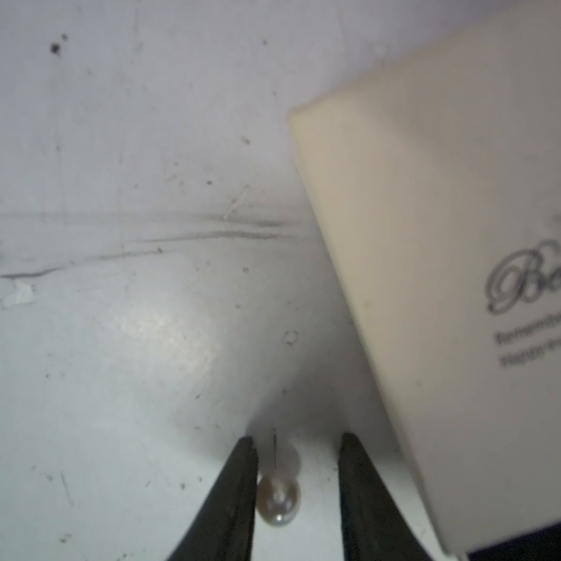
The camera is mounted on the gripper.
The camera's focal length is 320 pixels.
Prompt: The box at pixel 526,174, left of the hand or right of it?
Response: right

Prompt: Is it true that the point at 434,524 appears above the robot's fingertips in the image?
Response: no

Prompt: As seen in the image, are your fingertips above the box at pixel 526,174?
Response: no

